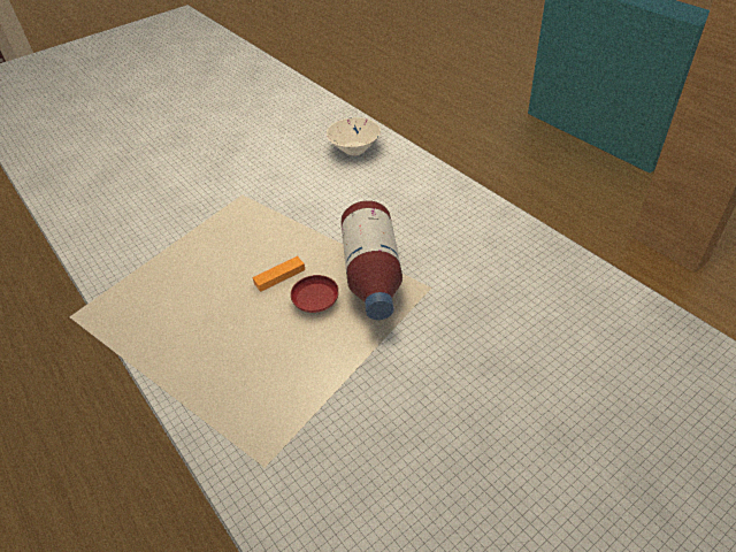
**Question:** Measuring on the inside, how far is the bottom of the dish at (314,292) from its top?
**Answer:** 0.009 m

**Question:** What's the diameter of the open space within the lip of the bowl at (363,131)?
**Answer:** 0.078 m

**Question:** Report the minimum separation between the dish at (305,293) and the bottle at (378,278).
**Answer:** 0.015 m

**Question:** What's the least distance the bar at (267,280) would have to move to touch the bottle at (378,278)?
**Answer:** 0.052 m

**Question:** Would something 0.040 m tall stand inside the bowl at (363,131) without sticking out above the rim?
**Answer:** No

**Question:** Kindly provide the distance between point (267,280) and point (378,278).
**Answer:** 0.146 m

